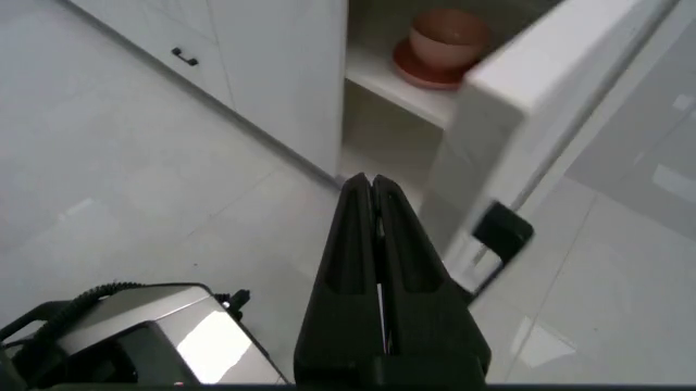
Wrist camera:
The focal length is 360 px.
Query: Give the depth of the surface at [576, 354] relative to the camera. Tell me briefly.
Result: 0.76 metres.
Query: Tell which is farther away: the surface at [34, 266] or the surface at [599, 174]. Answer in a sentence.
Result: That would be the surface at [599, 174].
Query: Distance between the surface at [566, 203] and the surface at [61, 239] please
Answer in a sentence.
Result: They're about 1.34 metres apart.
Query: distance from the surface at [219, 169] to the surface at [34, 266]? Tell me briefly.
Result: roughly 0.49 metres
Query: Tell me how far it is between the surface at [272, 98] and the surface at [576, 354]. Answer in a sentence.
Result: The distance is about 0.90 metres.
